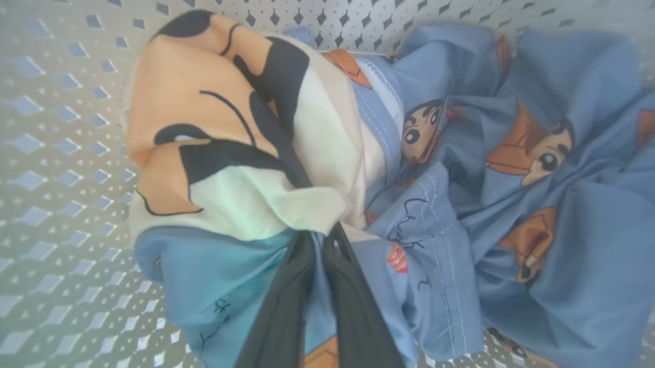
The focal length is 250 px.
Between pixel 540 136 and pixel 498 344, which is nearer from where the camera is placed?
pixel 540 136

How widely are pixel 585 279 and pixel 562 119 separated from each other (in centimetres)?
6.8

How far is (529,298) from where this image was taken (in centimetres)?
11.6

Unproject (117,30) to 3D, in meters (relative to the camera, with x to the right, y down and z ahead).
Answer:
(-0.074, -0.059, 0.084)

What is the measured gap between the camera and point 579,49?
0.110m

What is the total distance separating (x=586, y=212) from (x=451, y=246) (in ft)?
0.163

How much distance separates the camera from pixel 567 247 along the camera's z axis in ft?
0.308

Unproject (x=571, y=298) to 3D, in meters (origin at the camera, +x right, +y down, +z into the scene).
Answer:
(0.093, 0.039, 0.093)

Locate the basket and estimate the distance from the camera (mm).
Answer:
(56, 168), 80 mm

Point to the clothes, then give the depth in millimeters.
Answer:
[511, 240], 114 millimeters

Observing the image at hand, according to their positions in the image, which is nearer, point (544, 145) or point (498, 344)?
point (544, 145)

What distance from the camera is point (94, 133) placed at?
0.089m

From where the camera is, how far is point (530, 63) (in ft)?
0.413

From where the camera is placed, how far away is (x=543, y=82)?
0.117 meters

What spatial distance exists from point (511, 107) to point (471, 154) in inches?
1.14

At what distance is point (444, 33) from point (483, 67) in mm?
28

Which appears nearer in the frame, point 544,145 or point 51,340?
point 51,340

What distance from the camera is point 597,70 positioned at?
0.332 ft

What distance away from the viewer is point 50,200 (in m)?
0.079
